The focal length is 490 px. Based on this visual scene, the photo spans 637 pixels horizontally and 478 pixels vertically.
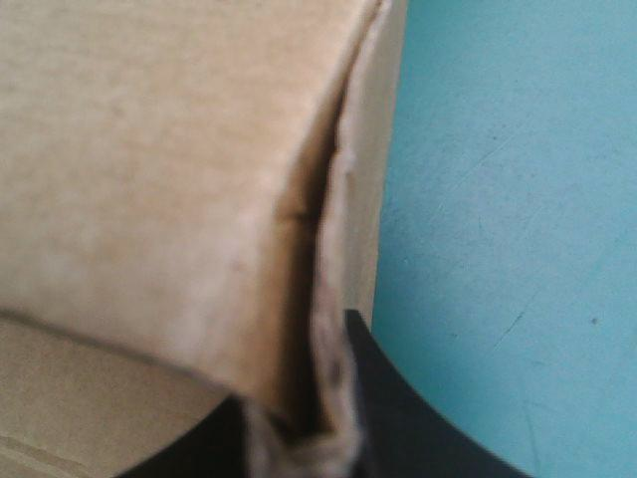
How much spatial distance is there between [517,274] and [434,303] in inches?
1.91

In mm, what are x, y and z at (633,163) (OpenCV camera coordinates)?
(176, -29, 276)

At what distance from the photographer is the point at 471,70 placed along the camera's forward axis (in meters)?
0.309

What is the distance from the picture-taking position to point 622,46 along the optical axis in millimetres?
291

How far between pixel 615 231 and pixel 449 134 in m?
0.106

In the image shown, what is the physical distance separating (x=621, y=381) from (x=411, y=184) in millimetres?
152

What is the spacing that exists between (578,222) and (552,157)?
40 millimetres

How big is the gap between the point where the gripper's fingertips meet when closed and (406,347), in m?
0.175

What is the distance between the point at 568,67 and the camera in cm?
29.6

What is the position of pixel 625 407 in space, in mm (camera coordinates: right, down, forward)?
(158, 99, 254)

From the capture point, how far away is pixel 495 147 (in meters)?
0.296

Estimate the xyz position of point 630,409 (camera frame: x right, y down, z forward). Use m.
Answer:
(0.160, 0.099, 0.254)

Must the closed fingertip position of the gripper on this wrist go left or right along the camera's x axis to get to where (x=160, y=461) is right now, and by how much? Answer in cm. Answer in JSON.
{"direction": "left", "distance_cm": 2.1}

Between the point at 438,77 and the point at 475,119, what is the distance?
3.7 centimetres

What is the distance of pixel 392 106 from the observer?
0.310 m

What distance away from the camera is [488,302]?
0.279 m

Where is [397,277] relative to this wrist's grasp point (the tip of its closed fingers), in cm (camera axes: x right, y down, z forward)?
(4.6, 0.5, 17.1)

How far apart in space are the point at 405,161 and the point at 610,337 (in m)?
0.146

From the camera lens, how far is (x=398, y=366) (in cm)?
28.3

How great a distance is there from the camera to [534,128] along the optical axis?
29.3 cm

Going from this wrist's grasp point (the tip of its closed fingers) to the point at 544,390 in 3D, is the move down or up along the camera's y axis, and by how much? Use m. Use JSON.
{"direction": "down", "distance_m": 0.061}

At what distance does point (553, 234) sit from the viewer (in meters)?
0.279
